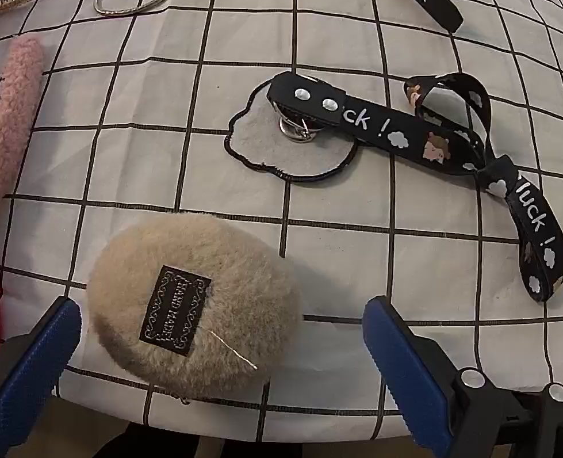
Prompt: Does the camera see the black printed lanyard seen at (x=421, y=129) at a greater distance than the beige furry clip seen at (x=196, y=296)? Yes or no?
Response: Yes.

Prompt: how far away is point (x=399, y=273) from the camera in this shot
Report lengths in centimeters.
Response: 14.6 centimeters.

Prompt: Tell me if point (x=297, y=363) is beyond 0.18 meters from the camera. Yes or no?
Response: No.

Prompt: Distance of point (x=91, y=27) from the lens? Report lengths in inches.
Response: 6.5 inches.

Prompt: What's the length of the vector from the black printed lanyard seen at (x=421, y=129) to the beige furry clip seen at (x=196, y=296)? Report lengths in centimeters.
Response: 11.6 centimeters.

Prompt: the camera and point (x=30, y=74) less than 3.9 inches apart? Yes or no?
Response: No.

